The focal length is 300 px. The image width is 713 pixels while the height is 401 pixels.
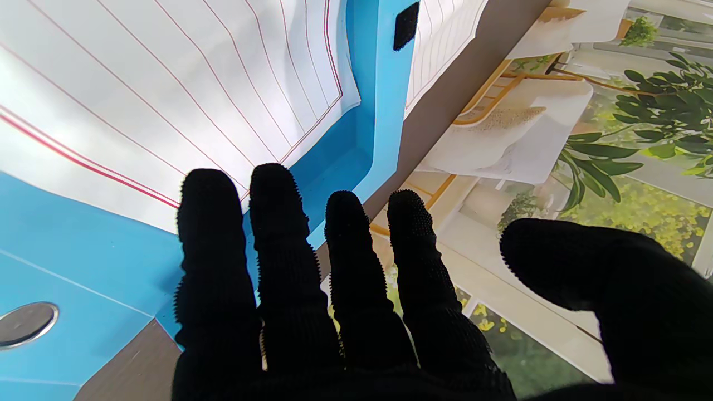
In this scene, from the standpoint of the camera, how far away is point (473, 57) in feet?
1.785

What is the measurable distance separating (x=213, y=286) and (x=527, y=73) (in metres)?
0.810

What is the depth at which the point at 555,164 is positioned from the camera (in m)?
0.544

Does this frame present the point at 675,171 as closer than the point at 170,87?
No

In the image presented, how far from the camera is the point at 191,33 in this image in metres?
0.130

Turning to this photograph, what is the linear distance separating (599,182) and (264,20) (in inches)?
22.50

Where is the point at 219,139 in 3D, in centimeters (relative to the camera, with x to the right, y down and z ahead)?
(-8.5, -3.4, 17.8)

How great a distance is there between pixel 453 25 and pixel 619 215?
0.387 meters

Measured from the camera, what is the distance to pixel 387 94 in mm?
219

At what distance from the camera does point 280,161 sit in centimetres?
24.5

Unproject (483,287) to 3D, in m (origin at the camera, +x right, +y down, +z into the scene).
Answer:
(0.183, 0.138, 0.465)

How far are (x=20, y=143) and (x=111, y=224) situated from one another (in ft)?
0.225

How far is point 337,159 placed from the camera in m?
0.324

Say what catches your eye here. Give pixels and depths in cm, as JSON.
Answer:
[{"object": "filed sheet", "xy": [168, 83], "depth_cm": 13.5}]

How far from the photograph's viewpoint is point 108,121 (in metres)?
0.123

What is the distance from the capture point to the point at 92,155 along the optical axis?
0.408 feet

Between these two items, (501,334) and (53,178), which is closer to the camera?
(53,178)
